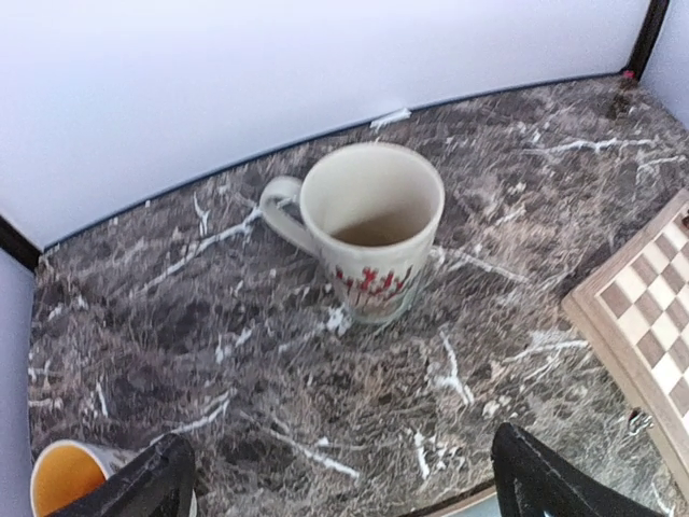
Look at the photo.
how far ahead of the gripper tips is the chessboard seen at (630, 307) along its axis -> Close to 173 millimeters.
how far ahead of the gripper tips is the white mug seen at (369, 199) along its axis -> Close to 220 millimeters.
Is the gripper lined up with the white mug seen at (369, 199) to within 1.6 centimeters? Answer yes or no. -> no
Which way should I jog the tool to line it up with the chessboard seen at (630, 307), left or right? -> Right.
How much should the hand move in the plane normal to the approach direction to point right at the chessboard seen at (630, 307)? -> Shift 281 millimeters to the right and 67 millimeters down.
